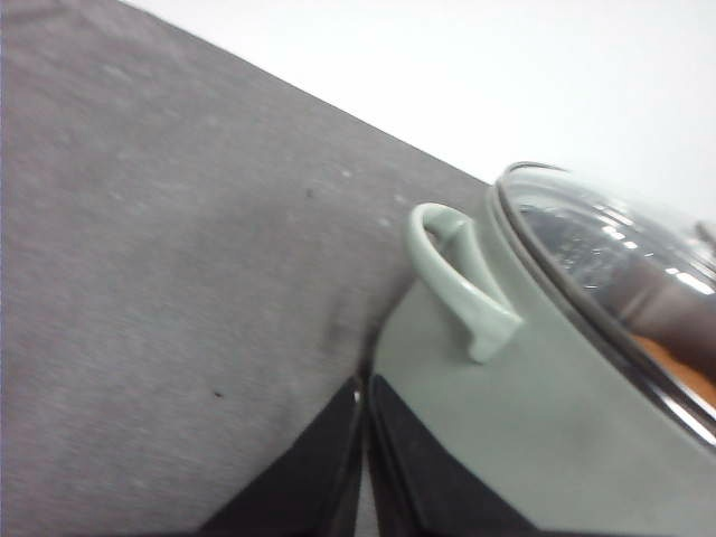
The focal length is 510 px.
Query: Depth reading at the point at (308, 297)? Use centimeters.
Result: 34.9 cm
Query: How far does the camera sit from the point at (506, 497)? Use centimeters.
Result: 19.0 cm
Query: Can you tell how far the point at (647, 465) is from the camera? Use centimeters.
Result: 15.6 cm
Query: Would you say the point at (233, 384) sits under 53 cm away from the camera? True or false?
Result: true
